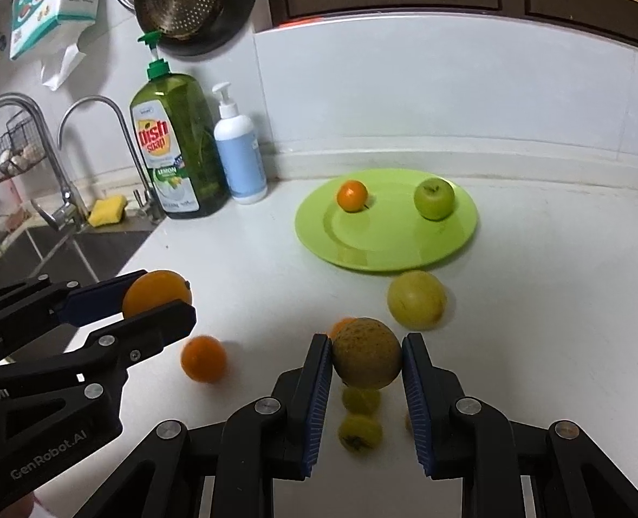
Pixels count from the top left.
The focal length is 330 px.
range offset the spot at column 210, row 166 behind the orange seen at column 203, row 359 (centimetres) ... 21.7
the brown round fruit seen at column 366, row 353 to the orange seen at column 203, row 359 straight line (centimetres) ... 19.0
distance camera to the spot at column 434, row 345 (centimetres) ... 26.2
